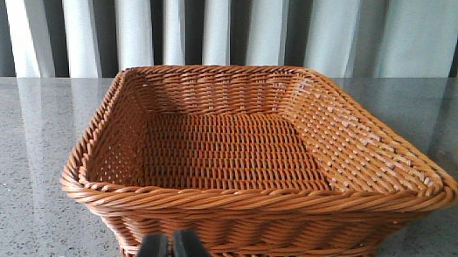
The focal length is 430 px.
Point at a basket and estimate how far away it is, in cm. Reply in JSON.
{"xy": [260, 159], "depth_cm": 42.2}
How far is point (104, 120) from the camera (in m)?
0.362
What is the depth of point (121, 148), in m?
0.381
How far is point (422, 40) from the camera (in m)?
0.750
